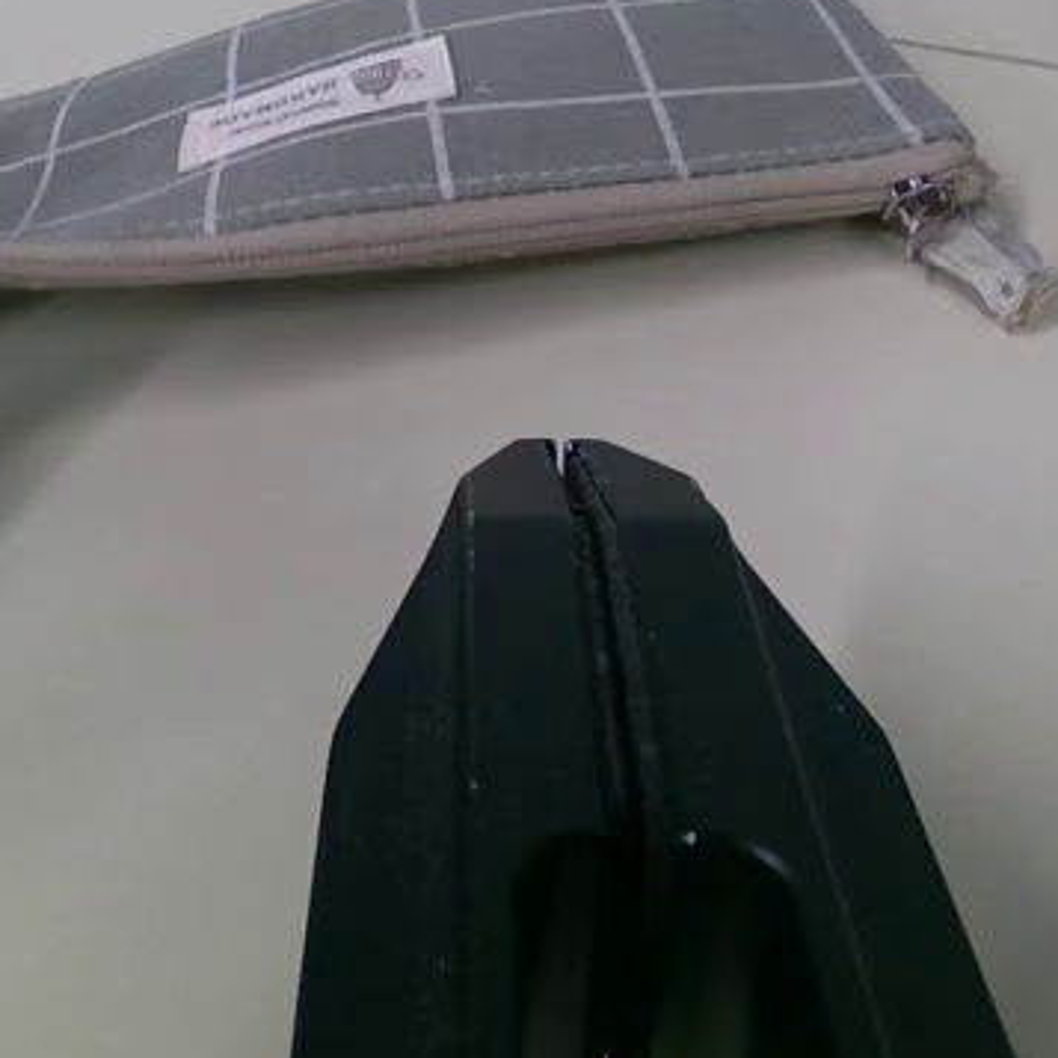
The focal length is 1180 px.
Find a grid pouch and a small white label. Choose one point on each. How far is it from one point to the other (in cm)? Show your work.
Grid pouch: at (659, 81), depth ≈ 21.7 cm
Small white label: at (407, 75), depth ≈ 23.1 cm
Gap across the image ≈ 4.7 cm
Depth gap = 23.1 − 21.7 = 1.4 cm
Distance = √(gap across the image² + depth gap²) = √(4.7² + 1.4²) = 4.9 cm
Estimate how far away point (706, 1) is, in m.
0.239
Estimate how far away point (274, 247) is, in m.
0.198
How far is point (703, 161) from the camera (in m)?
0.196
